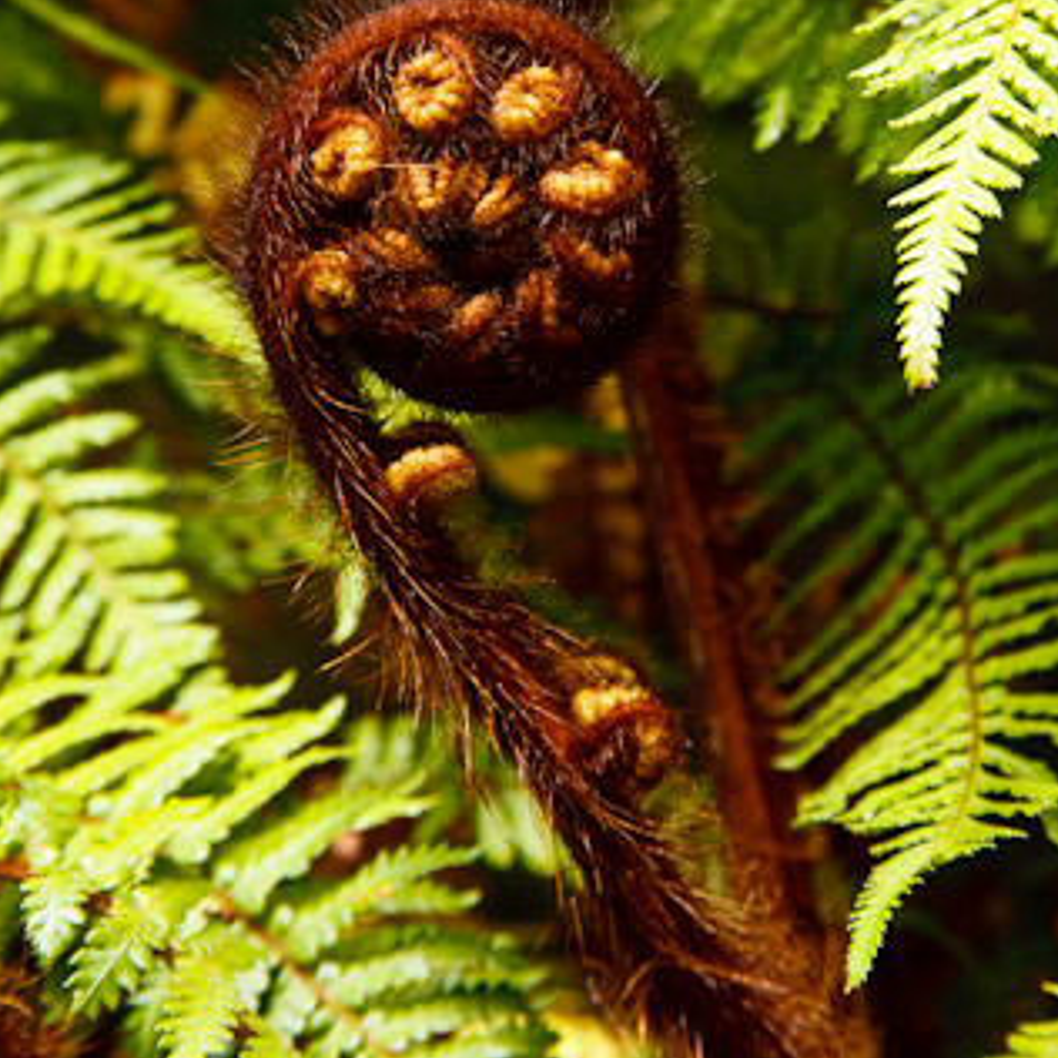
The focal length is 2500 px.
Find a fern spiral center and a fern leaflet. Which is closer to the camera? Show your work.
Fern spiral center: at (473, 199), depth ≈ 40.8 cm
Fern leaflet: at (942, 624), depth ≈ 48.9 cm
Depths: 40.8 < 48.9
Answer: fern spiral center
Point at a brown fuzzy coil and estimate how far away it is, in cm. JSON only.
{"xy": [500, 306], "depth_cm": 40.7}
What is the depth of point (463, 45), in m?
0.418
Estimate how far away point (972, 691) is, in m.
0.467
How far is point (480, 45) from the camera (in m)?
0.421
